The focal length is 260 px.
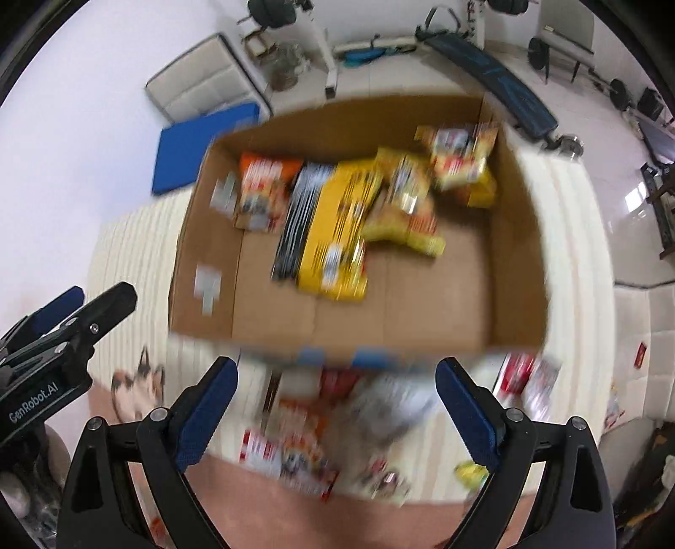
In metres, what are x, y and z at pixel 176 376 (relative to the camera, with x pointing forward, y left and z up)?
(0.415, 0.302, -0.175)

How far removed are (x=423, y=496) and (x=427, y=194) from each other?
384mm

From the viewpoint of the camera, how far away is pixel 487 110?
0.655 ft

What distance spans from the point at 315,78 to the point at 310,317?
1.902 m

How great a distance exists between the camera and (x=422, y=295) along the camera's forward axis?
285 millimetres

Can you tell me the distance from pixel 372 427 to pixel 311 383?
95mm

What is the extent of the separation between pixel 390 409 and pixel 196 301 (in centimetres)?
27.1

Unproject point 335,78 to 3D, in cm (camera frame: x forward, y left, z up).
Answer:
(137.4, -1.0, 140.4)

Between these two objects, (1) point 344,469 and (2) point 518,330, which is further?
(1) point 344,469

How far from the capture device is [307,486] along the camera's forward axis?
293 millimetres

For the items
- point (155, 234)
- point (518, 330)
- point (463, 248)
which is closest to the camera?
point (518, 330)

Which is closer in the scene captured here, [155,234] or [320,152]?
[320,152]

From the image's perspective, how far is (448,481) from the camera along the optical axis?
0.815ft

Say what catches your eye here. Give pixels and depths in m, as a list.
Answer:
- cardboard box (519, 236): 0.196 m
- loose snacks (291, 447): 0.306 m

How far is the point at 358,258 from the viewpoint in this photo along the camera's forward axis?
287 mm

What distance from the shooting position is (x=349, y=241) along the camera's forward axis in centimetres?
28.3

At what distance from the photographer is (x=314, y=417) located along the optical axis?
305 millimetres

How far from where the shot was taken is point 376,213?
29.4 centimetres
